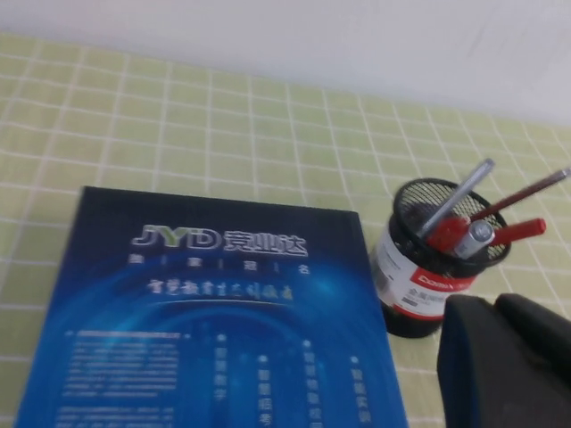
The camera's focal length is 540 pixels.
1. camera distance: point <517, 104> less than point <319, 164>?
Nope.
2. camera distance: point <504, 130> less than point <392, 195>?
Nope.
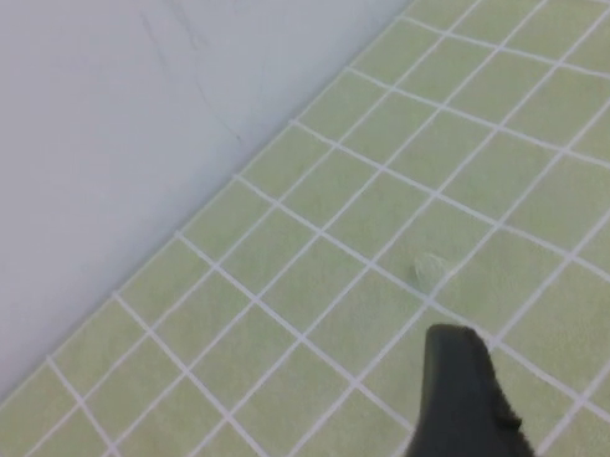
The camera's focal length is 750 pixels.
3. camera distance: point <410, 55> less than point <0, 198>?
Nope.
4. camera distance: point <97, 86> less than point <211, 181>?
Yep.
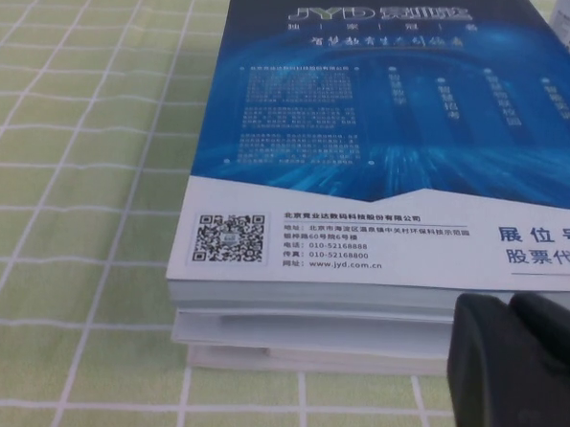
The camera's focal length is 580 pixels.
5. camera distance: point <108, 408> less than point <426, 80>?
Yep.
